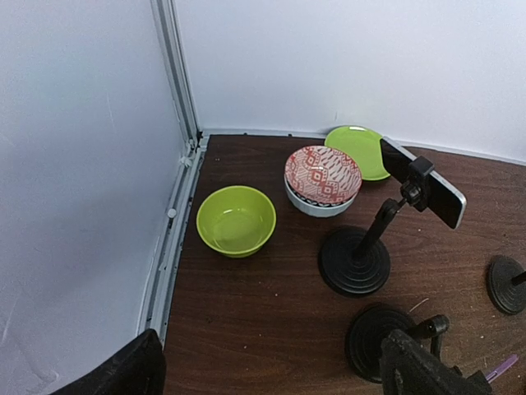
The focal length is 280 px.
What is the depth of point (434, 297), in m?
0.367
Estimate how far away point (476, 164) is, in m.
0.536
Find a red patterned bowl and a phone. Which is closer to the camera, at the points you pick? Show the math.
Red patterned bowl: at (322, 173), depth ≈ 46.0 cm
Phone: at (446, 202), depth ≈ 27.8 cm
Comparison: 27.8 < 46.0
Answer: phone
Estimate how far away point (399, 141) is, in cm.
57.5
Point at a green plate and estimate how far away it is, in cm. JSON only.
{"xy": [358, 141], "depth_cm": 54.7}
